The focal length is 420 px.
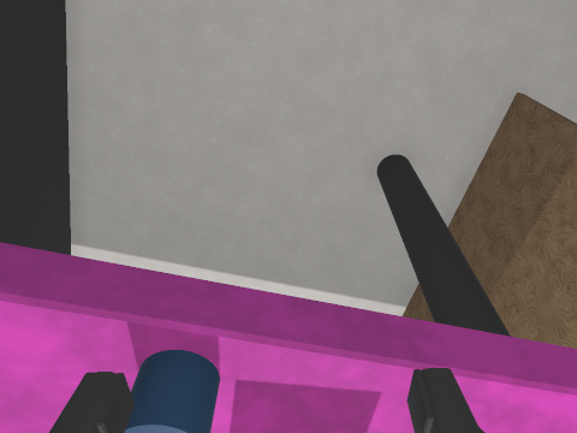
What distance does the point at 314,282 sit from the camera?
4.190 ft

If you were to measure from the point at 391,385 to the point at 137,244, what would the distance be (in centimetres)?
114.2

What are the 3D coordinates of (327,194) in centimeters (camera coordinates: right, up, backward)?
(10.6, 5.9, -112.2)

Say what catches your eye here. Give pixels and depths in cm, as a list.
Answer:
- cylinder [174, 393]: 14.8 cm

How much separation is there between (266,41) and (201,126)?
0.840 ft

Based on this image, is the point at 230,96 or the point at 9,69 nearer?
the point at 9,69

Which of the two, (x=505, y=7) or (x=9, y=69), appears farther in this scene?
(x=505, y=7)

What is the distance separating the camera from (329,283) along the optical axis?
1279 millimetres

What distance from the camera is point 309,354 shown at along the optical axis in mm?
165

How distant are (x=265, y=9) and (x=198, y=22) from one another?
0.477ft

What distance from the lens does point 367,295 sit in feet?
4.27

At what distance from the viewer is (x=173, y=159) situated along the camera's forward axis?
1078mm

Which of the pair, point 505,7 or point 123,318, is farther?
point 505,7

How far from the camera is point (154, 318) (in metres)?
0.16

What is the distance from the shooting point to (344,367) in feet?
0.56

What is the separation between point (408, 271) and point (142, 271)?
1163mm

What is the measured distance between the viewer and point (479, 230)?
1.01m

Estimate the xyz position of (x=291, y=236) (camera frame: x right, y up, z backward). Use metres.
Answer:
(0.009, -0.057, -1.193)
